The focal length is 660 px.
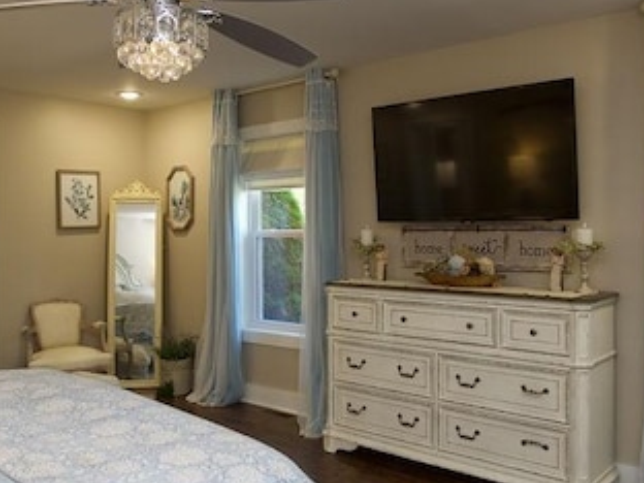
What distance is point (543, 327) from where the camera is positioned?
325 centimetres

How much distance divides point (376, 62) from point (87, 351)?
9.83 feet

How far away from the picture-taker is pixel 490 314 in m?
3.43

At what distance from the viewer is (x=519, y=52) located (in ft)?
12.5

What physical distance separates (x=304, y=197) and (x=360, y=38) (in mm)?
1297

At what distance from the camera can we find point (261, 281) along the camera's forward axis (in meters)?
5.32

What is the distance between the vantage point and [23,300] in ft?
16.7

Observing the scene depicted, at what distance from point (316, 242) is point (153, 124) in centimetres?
227

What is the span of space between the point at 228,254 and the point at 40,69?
1.84 m

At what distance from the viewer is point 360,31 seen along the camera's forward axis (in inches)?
147

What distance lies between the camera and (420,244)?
4227 mm

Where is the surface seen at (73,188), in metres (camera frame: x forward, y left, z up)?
(5.38, 2.05, 0.43)

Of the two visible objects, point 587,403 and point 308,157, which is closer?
point 587,403

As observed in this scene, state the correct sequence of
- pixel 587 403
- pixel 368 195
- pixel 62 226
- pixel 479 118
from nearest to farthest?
pixel 587 403 → pixel 479 118 → pixel 368 195 → pixel 62 226

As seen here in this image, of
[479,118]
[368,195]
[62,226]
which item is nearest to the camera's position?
[479,118]

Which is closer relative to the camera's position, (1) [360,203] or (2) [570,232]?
(2) [570,232]

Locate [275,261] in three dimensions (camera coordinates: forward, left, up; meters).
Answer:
(5.26, 0.38, -0.16)

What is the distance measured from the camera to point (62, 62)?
4237mm

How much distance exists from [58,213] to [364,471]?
10.6 ft

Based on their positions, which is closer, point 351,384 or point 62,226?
point 351,384

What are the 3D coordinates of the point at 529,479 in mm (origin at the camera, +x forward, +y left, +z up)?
(3274, -1032, -1194)

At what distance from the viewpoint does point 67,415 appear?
2.04m

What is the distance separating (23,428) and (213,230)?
3299 mm
